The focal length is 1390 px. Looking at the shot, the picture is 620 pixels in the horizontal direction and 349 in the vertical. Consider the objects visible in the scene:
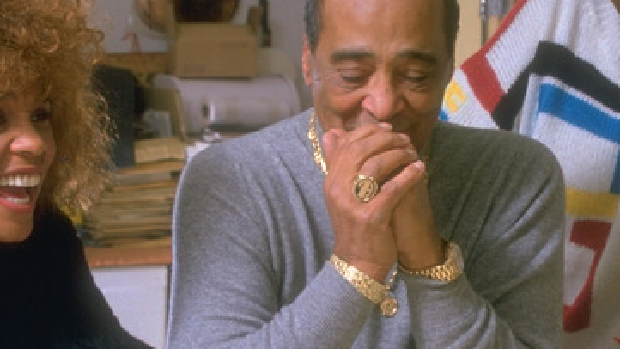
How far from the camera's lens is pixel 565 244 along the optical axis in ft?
7.02

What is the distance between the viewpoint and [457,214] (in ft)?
5.70

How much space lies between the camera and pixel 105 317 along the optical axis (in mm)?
1825

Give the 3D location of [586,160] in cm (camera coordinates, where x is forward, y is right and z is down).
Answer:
(214, 42, -2)

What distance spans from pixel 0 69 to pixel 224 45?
2793mm

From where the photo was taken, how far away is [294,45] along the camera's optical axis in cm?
477

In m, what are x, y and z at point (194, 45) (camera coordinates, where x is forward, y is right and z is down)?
(4.36, -0.36, -0.40)

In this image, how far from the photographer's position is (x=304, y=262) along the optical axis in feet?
5.54

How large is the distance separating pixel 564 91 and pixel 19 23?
0.89 meters

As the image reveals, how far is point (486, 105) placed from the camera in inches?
87.1

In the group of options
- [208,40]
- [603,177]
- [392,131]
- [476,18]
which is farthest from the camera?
[208,40]

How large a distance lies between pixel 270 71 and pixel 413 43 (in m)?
3.08

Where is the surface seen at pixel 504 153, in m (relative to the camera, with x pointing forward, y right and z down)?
(1.78, 0.25, -0.03)

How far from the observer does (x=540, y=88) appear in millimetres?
2174

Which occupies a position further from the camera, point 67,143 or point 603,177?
point 603,177

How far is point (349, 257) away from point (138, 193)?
2298 millimetres

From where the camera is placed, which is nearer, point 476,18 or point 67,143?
point 67,143

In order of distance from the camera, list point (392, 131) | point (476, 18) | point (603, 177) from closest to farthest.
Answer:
point (392, 131) < point (603, 177) < point (476, 18)

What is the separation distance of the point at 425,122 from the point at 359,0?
17 cm

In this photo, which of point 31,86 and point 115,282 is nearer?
point 31,86

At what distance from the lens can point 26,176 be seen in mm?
1654

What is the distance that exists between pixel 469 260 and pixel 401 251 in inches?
7.4

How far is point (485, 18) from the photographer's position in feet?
11.5
